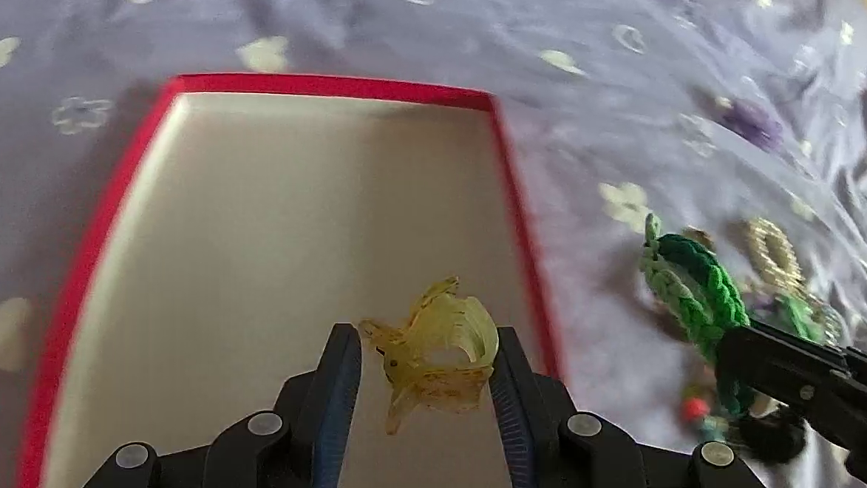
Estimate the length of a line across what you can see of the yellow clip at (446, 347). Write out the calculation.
Physical size ≈ 3.0 cm
Opposite edges: (383, 367), (497, 332)
Size in pixels = √((497 - 383)² + (367 - 332)²) = 119 px
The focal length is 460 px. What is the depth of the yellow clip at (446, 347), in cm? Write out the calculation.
Distance = focal length × physical size / size in pixels = 460 × 3.0 / 119 = 11.6 cm
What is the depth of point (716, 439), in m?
0.180
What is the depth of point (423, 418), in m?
0.175
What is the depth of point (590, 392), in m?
0.195
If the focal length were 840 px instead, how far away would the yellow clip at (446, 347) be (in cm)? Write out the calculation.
Distance = focal length × physical size / size in pixels = 840 × 3.0 / 119 = 21.2 cm
